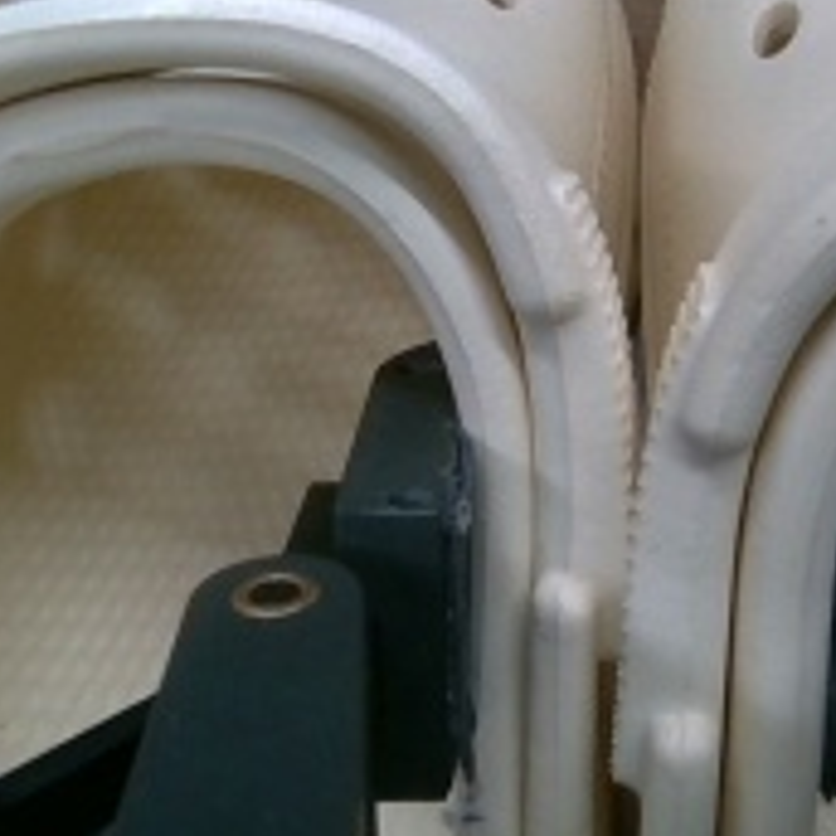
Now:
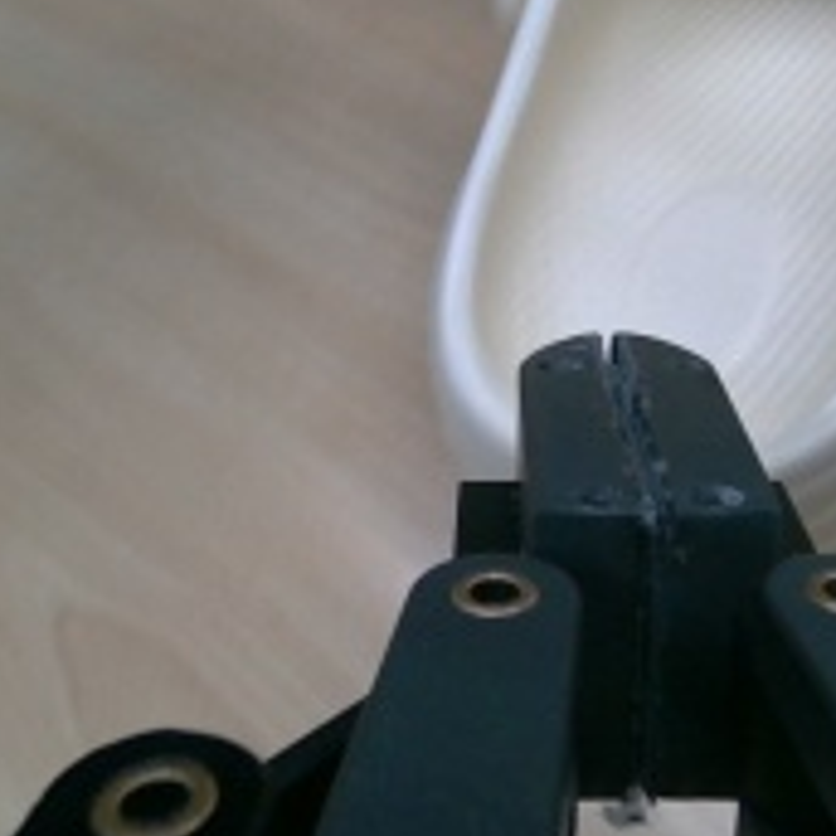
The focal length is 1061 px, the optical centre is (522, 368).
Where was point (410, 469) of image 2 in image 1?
hidden
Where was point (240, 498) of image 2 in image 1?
hidden
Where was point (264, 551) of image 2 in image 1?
hidden
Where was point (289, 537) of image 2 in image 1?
hidden
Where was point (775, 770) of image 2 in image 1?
on the gripper
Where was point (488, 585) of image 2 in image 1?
on the gripper
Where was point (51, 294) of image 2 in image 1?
out of view
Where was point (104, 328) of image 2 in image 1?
out of view
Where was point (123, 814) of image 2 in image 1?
on the gripper
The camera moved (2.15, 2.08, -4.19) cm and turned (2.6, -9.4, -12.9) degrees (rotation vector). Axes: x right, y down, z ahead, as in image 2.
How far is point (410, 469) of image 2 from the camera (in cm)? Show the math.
Same point in image 1: hidden, so can't triangulate
Depth ≈ 20.3 cm
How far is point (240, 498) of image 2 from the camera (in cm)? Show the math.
Same point in image 1: hidden, so can't triangulate
Depth ≈ 20.7 cm
